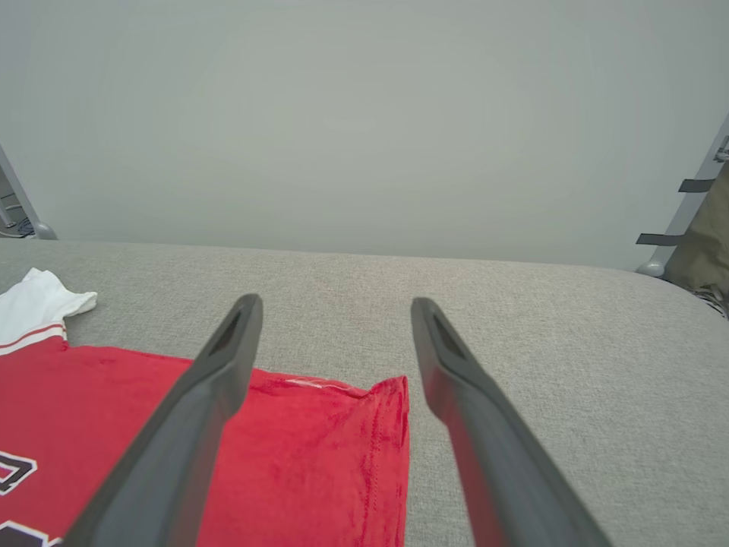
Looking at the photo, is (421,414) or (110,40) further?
(110,40)

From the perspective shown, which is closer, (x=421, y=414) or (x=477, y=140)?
(x=421, y=414)

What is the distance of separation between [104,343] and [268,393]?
0.157m

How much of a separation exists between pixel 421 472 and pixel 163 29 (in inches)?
24.65

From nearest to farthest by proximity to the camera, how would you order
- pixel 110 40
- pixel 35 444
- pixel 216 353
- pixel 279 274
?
pixel 216 353 < pixel 35 444 < pixel 279 274 < pixel 110 40

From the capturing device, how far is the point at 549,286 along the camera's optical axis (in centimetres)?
40.0

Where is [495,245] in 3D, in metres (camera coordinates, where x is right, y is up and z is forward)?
(0.220, 0.047, 0.664)

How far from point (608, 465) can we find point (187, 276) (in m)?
0.383

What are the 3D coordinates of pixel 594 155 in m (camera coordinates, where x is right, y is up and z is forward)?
(0.327, 0.169, 0.565)

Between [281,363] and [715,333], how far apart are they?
1.279ft

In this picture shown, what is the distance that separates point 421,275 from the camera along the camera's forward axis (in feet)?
1.331

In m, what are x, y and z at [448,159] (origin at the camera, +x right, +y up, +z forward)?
(0.125, 0.171, 0.582)

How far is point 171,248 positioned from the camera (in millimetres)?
440

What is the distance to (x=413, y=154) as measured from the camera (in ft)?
1.903

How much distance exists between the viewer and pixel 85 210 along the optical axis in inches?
27.20

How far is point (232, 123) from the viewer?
0.567 meters

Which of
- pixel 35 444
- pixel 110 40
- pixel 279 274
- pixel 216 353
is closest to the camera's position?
pixel 216 353

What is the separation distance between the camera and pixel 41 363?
0.267 meters

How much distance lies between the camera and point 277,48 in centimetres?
50.1

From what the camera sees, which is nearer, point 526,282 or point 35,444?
point 35,444

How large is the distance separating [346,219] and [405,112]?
7.84 inches

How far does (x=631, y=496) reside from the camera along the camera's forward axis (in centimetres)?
22.7

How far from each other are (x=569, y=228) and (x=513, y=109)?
222 millimetres
